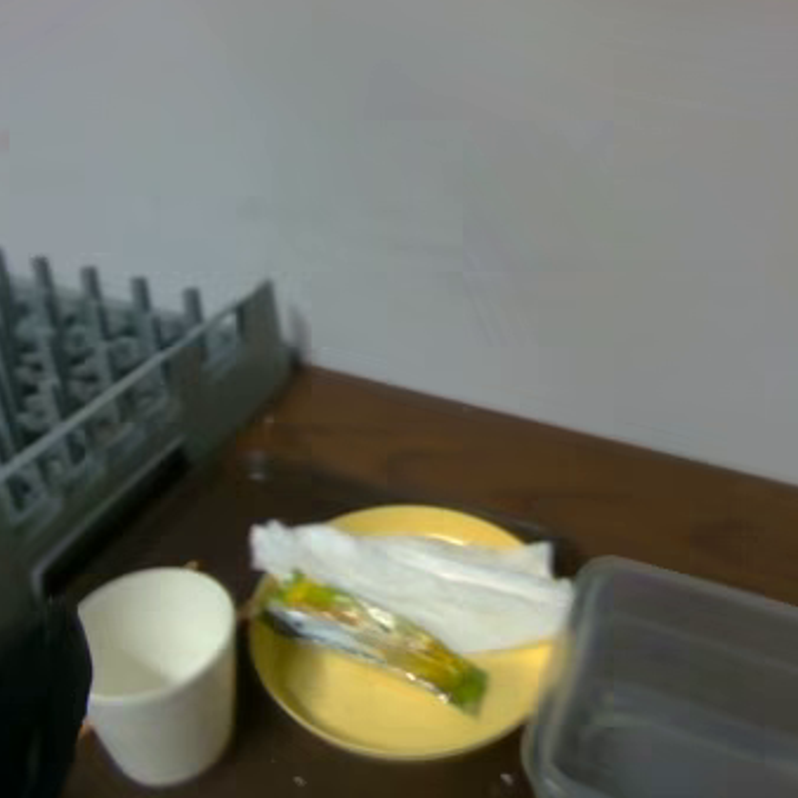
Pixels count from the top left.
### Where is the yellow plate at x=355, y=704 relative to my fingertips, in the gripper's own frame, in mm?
The hand-frame displacement from the fingertips to the yellow plate at x=355, y=704 is 57 millimeters left, 258 millimeters down and 236 millimeters forward.

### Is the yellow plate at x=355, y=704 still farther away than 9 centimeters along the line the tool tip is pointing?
yes

